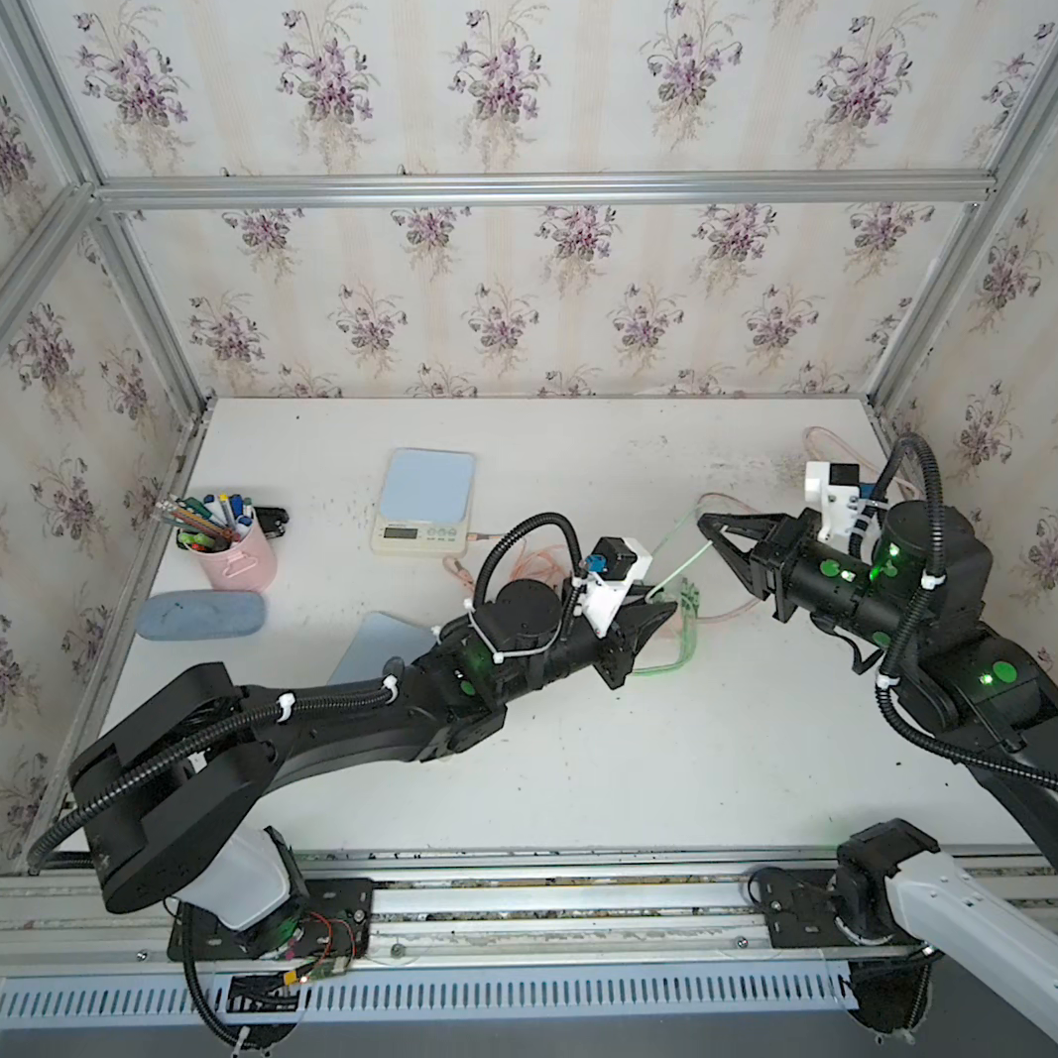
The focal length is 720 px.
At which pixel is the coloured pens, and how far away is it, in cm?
(210, 522), 94.0 cm
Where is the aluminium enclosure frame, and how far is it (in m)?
(987, 191), 0.960 m
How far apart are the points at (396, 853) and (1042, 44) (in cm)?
119.6
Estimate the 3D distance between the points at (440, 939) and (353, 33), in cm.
99.7
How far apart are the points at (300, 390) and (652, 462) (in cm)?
60.7
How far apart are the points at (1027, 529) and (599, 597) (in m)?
0.652
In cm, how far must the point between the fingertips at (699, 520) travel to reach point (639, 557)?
7.6
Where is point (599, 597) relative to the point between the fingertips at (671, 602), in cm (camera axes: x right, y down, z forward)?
-8.3, -2.0, -8.2
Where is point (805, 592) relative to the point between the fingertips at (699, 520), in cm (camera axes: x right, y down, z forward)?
6.6, 5.3, -8.5
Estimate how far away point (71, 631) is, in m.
0.931
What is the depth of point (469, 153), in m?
0.956
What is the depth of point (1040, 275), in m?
0.926
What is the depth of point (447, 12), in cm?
83.3
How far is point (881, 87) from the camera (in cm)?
89.9
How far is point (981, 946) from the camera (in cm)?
55.3
